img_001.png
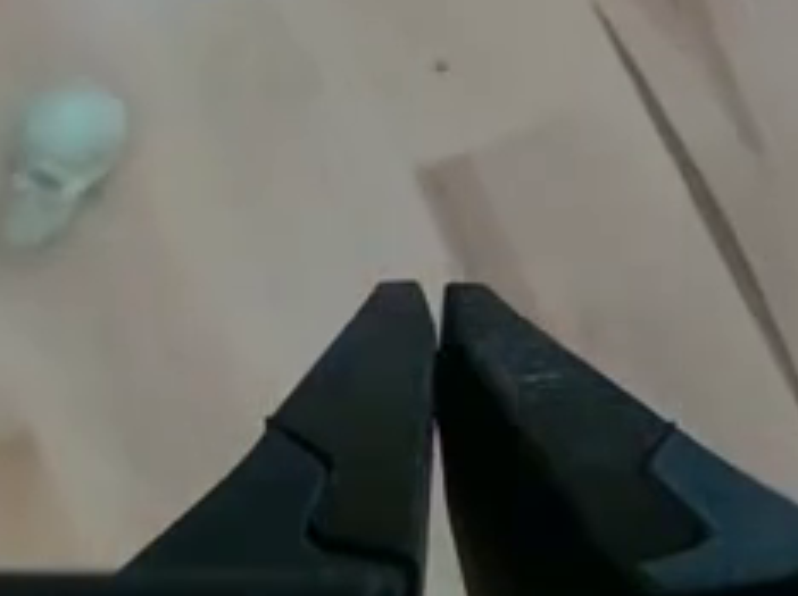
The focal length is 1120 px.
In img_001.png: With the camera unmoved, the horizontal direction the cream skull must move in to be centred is right.
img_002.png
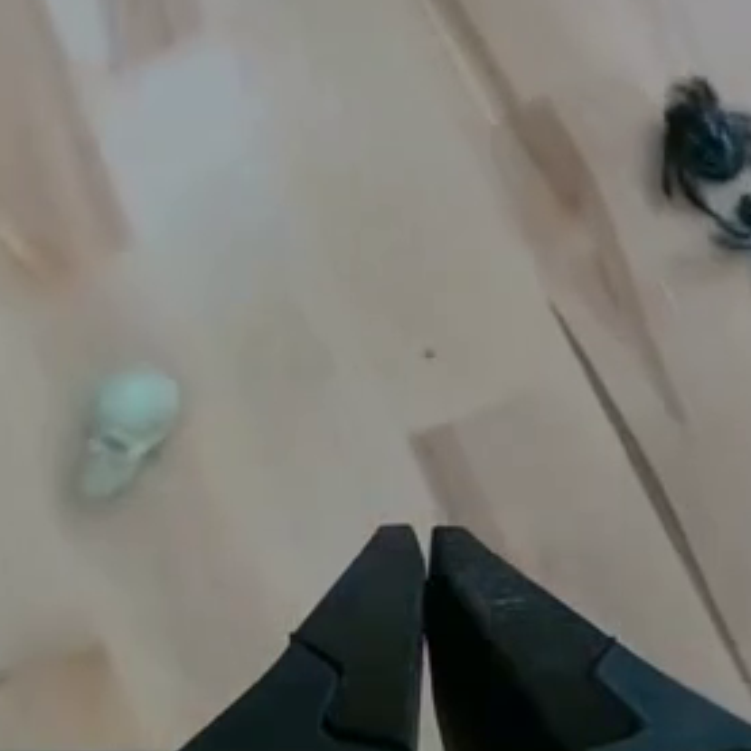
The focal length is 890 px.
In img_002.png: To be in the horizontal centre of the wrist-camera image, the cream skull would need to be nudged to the right.
